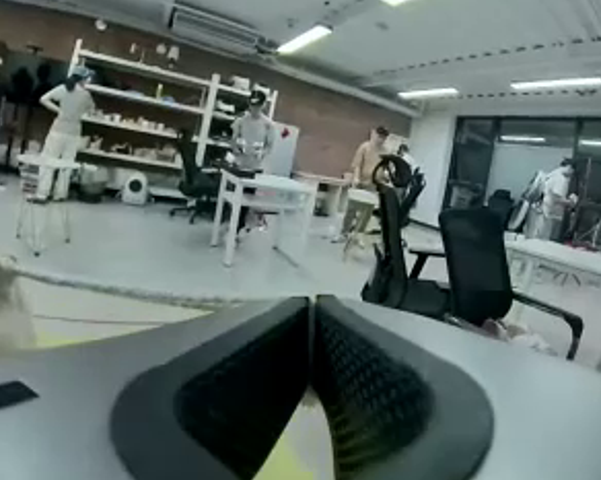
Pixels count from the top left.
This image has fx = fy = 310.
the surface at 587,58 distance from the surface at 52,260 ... 5.390 m
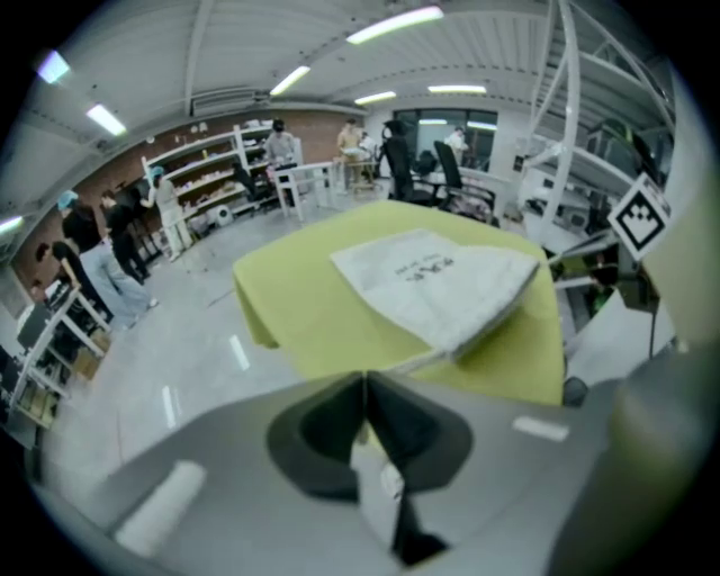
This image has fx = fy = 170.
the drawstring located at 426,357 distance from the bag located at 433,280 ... 0.130 m
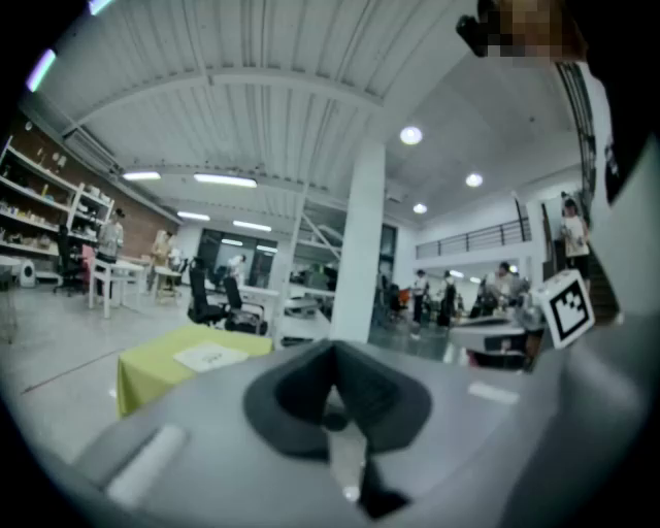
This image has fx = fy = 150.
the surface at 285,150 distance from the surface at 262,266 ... 3.881 m
